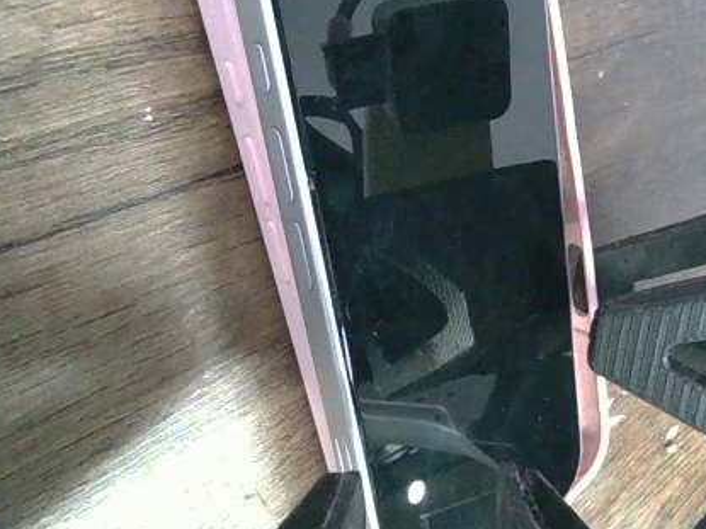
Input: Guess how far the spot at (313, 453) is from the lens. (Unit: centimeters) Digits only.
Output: 13.4
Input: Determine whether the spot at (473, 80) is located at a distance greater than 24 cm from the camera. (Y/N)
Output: N.
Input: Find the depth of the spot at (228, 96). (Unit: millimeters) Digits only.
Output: 110
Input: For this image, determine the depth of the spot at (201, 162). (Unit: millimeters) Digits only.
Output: 114
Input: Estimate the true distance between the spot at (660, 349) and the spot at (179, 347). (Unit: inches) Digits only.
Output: 3.5
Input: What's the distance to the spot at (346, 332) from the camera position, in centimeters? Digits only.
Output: 11.2
